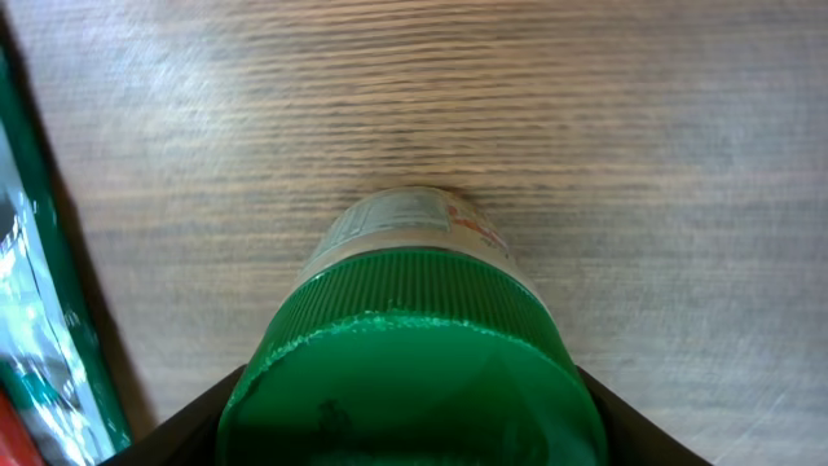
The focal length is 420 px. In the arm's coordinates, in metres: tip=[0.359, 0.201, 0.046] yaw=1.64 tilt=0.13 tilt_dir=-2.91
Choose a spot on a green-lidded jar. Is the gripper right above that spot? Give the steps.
Green-lidded jar: pixel (412, 370)
Where the gripper would land: (413, 281)
Error right in the picture ≈ 0.001 m
Error up in the picture ≈ 0.023 m, ignoring height (the point only appears below the landing spot because of the viewpoint)
Picture right, in the arm's axes = (cos(yaw), sin(yaw)) = (cos(1.64), sin(1.64)) = (-0.069, 0.998)
Picture up, in the arm's axes = (-sin(yaw), cos(yaw)) = (-0.998, -0.069)
Move = error right * picture right + error up * picture up = 0.001 * (-0.069, 0.998) + 0.023 * (-0.998, -0.069) = (-0.023, -0.001) m
New position = tip + move = (0.359, 0.201) + (-0.023, -0.001) = (0.336, 0.200) m
Distance to move = sqrt((-0.023)^2 + (-0.001)^2) = 0.023 m
Lined up (within 0.02 m)? 0.023 >= 0.02, so no
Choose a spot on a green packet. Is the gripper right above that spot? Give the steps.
Green packet: pixel (58, 388)
Where the gripper would land: (413, 281)
Error right in the picture ≈ -0.132 m
Error up in the picture ≈ -0.040 m
Picture right, in the arm's axes = (cos(yaw), sin(yaw)) = (cos(1.64), sin(1.64)) = (-0.069, 0.998)
Picture up, in the arm's axes = (-sin(yaw), cos(yaw)) = (-0.998, -0.069)
Move = error right * picture right + error up * picture up = -0.132 * (-0.069, 0.998) + (-0.040) * (-0.998, -0.069) = (0.049, -0.129) m
New position = tip + move = (0.359, 0.201) + (0.049, -0.129) = (0.408, 0.072) m
Distance to move = sqrt(0.049^2 + (-0.129)^2) = 0.138 m
Lined up (within 0.02 m)? 0.138 >= 0.02, so no
